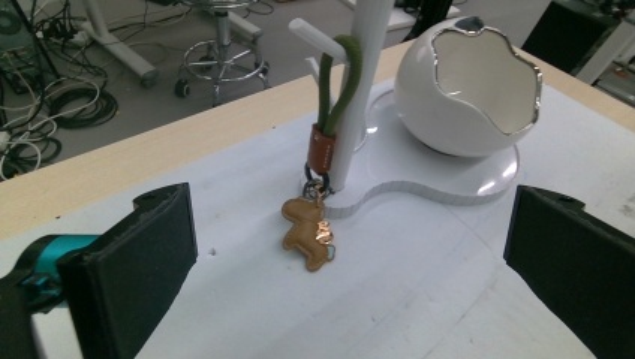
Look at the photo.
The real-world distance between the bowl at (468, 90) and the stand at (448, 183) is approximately four inches.
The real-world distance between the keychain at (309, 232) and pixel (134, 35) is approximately seventy-two inches.
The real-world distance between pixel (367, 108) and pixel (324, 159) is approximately six inches.
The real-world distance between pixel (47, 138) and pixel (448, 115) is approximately fifty-two inches.
